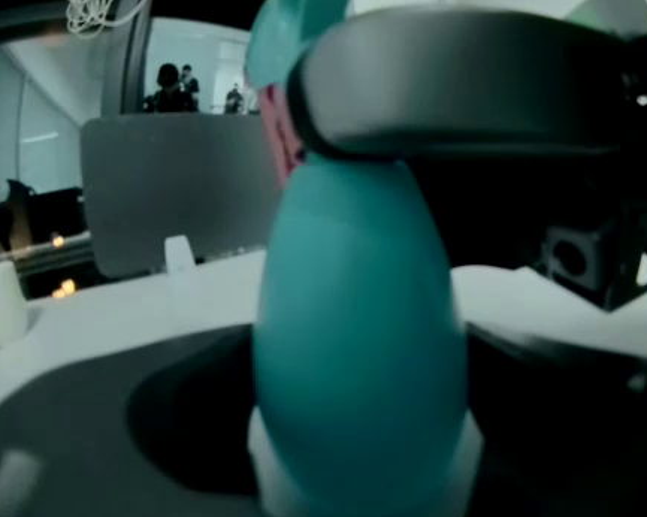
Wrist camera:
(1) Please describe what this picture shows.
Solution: The picture shows a close, slightly blurred view of a smooth teal object beside a dark curved piece of equipment, with a white table, a grey panel and distant figures behind glass in the background.
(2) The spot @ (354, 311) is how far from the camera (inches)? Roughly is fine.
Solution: Approximately 2 inches.
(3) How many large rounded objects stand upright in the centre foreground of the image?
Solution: One
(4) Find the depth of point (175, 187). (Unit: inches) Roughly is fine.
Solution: Maybe 12 inches.
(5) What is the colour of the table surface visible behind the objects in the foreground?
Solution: White
